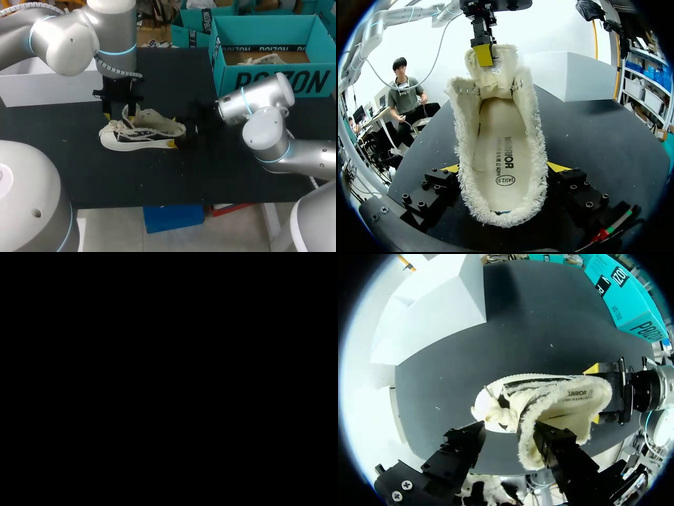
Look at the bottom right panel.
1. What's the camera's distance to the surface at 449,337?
Maybe 22 cm.
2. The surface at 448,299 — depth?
Maybe 11 cm.
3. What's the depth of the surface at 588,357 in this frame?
Close to 20 cm.
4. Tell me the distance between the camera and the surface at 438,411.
22 cm.
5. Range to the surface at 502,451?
Looks like 21 cm.
